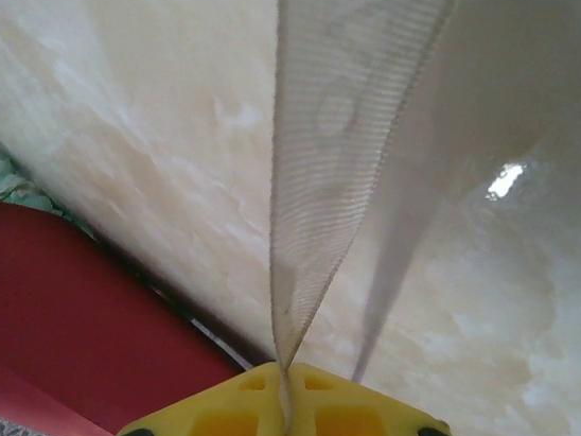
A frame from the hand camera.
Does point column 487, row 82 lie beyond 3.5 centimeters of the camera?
yep

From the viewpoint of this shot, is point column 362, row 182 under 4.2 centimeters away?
nope

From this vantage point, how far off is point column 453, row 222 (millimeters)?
92 millimeters

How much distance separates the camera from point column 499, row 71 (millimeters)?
63 millimeters

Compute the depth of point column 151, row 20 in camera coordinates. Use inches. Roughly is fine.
4 inches

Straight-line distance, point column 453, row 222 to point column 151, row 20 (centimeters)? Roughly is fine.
9 centimeters

